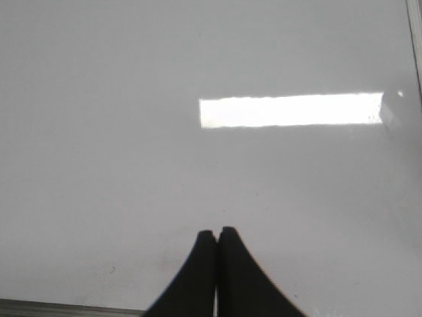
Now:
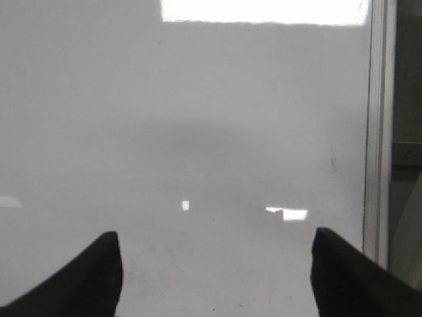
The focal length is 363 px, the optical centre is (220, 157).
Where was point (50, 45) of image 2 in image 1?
[99, 45]
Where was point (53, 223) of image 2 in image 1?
[84, 206]
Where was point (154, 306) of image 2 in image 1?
hidden
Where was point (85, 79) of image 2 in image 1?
[128, 70]
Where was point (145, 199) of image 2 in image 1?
[182, 177]
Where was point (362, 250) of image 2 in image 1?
out of view
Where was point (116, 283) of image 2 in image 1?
on the gripper
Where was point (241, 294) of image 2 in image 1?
[295, 282]
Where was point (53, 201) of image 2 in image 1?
[87, 184]
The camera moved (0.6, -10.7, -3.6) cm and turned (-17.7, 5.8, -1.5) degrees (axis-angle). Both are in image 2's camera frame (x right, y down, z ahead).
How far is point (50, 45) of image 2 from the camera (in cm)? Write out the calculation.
In image 1: (99, 45)
Lens distortion: small
Corrected for the turn = (99, 45) rotated by (17.7, -5.8, 1.5) degrees = (37, -110)
Parallax in y = -110 - 45 = -155 px
Pixels from centre = -110 - 157 = -267 px
Depth = (focal length * move down - pixels from centre * move ahead) / parallax = (363 * (-10.7) - (-267) * (-3.6)) / (-155) = (-3884.1 - 961.2) / (-155) = -4845.3 / (-155) = 31.3 cm
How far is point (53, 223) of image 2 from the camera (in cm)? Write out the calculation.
In image 1: (84, 206)
Lens distortion: small
Corrected for the turn = (84, 206) rotated by (17.7, -5.8, 1.5) degrees = (39, 88)
Parallax in y = 88 - 223 = -135 px
Pixels from centre = 88 - 157 = -69 px
Depth = (focal length * move down - pixels from centre * move ahead) / parallax = (363 * (-10.7) - (-69) * (-3.6)) / (-135) = (-3884.1 - 248.4) / (-135) = -4132.5 / (-135) = 30.6 cm
